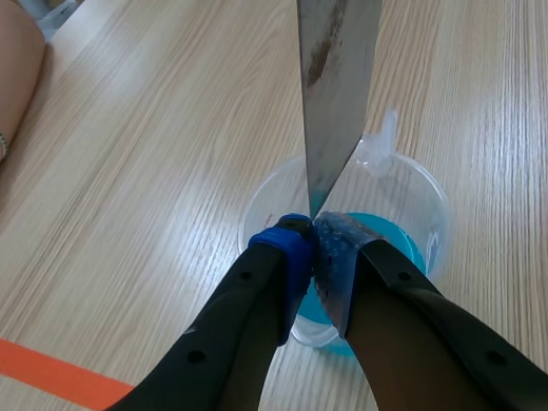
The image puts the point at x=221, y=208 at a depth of 314 millimetres.
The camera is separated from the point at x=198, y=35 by 457 millimetres.
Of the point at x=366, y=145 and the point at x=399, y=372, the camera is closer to the point at x=399, y=372.
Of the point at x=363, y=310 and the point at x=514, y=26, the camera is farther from the point at x=514, y=26.
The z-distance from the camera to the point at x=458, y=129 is 303 millimetres.
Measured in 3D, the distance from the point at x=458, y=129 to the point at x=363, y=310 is 257 millimetres.
